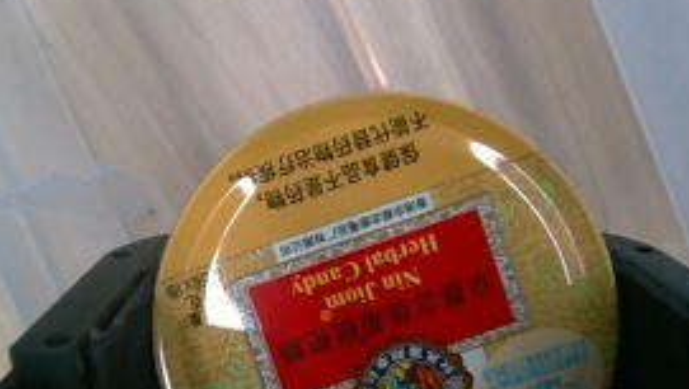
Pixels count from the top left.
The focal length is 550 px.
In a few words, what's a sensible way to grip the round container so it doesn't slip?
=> Hold it by opposite sides of the rim.
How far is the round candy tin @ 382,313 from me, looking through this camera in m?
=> 0.077
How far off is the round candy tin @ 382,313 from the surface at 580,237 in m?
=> 0.031
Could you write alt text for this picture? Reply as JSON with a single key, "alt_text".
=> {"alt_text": "A round gold tin with a red label, seen upside down between two black gripper fingers above a pale wood-grain surface."}
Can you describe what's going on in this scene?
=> A shiny gold tin of Nin Jiom Herbal Candy sits between two dark gripper fingers, with its lid facing the camera and its printing upside down. Behind it is a light wood-grain surface, with pale, translucent-looking areas toward the left and right edges. Bright reflections glint off the lid's rim.
